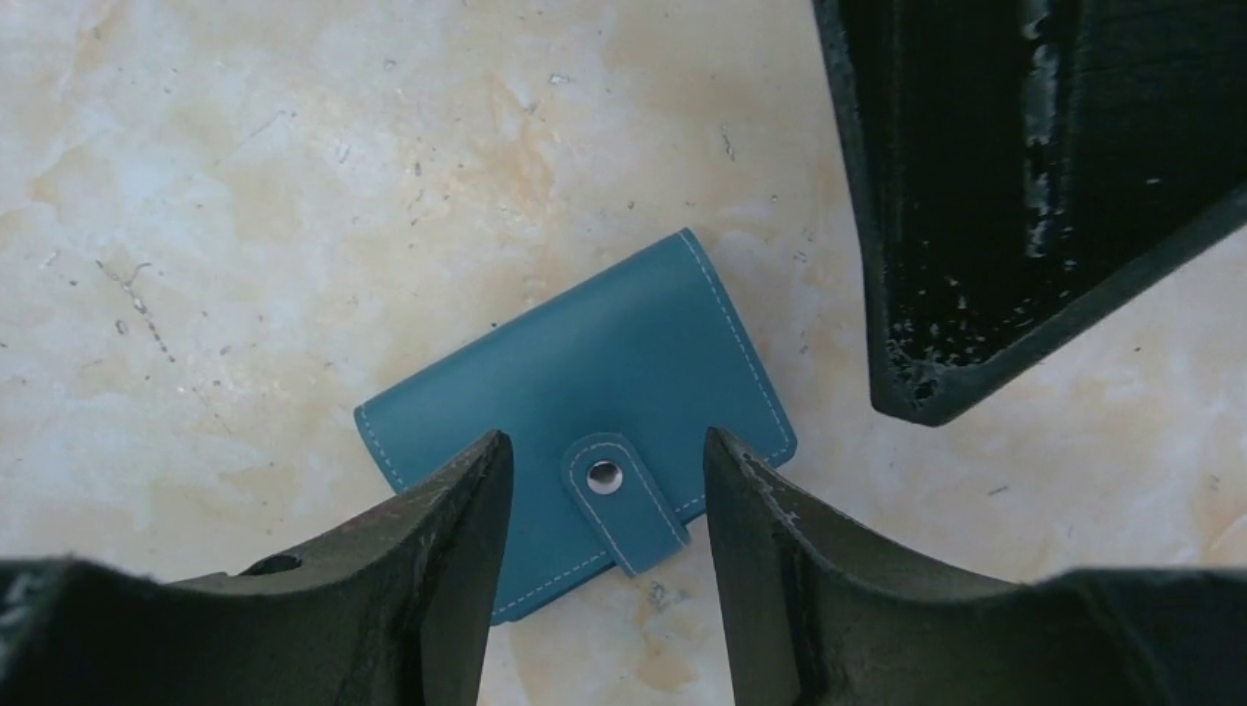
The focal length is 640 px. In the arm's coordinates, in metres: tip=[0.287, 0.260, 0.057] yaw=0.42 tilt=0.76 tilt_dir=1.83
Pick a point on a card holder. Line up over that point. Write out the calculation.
Card holder: at (621, 368)
Spot straight below the gripper: (595, 422)
Error right in the image ≈ 0.007 m
Error up in the image ≈ 0.015 m
Image right, in the arm's axes = (cos(yaw), sin(yaw)) = (cos(0.42), sin(0.42)) = (0.913, 0.408)
Image up, in the arm's axes = (-sin(yaw), cos(yaw)) = (-0.408, 0.913)
Move = error right · image right + error up · image up = 0.007 · (0.913, 0.408) + 0.015 · (-0.408, 0.913) = (0.000, 0.017) m
Goal = tip + move = (0.287, 0.260) + (0.000, 0.017) = (0.287, 0.277) m
Length of the move = √(0.000² + 0.017²) = 0.017 m
Lined up before moving (within 0.02 m)? 0.017 < 0.02, so yes
